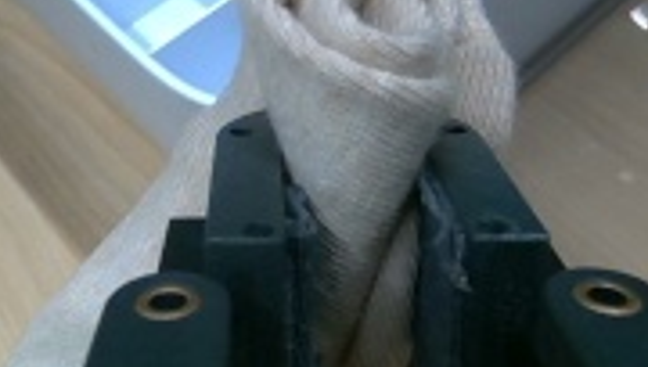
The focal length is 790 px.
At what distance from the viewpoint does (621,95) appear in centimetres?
27.2

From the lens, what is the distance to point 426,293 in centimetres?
8.7

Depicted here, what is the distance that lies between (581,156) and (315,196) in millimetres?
194

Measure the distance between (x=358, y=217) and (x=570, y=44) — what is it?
21.8 centimetres

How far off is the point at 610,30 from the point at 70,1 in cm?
19.0

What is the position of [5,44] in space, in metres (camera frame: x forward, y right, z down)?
(0.294, -0.124, -0.054)

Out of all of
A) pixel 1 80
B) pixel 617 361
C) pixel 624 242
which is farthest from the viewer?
pixel 1 80

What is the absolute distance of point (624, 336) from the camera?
0.065m

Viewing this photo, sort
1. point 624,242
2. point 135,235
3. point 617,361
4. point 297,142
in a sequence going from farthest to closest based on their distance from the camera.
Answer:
point 624,242 > point 135,235 > point 297,142 > point 617,361

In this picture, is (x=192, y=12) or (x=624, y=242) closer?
(x=624, y=242)

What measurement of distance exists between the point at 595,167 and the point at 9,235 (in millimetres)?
193

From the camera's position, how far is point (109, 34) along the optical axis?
0.627ft

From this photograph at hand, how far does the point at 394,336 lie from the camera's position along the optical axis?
9.3cm

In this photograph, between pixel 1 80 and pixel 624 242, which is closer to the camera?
pixel 624 242

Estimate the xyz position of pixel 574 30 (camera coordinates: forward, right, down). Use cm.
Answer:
(28.1, 8.9, -5.5)

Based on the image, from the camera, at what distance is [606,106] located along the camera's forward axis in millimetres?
270

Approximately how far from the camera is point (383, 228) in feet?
0.290

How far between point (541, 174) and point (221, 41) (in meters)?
0.111

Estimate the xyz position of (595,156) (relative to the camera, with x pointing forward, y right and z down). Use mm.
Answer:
(261, 88, -9)

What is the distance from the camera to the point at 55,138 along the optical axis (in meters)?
0.273

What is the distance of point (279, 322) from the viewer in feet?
0.244
